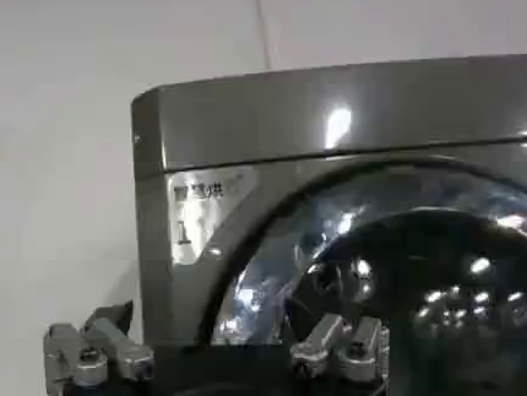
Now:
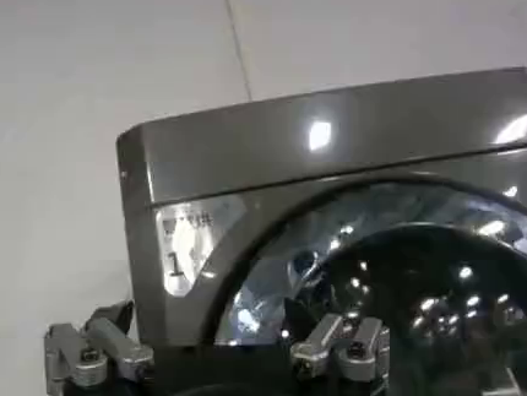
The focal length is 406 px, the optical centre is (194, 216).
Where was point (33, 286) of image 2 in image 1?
[39, 250]
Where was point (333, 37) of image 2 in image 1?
[362, 17]
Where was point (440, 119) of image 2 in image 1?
[470, 103]
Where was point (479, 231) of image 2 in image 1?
[503, 221]
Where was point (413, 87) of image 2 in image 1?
[445, 68]
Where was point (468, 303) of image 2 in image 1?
[478, 298]
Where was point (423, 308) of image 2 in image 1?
[429, 300]
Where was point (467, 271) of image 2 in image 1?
[483, 263]
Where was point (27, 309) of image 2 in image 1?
[32, 272]
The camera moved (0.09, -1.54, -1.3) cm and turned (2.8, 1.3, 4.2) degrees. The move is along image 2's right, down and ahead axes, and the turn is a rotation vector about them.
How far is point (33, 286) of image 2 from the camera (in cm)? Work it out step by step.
In image 1: (39, 250)
Lens distortion: small
Without the rotation = (39, 250) rotated by (-2.8, -1.3, -4.2) degrees = (31, 282)
Shift in y = 282 − 286 = -4 px, too small to triangulate
Estimated depth ≈ 128.9 cm
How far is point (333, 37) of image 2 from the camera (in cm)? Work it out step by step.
In image 1: (362, 17)
Lens distortion: small
Without the rotation = (362, 17) rotated by (-2.8, -1.3, -4.2) degrees = (334, 32)
Shift in y = 32 − 37 = -5 px, too small to triangulate
Estimated depth ≈ 154.6 cm
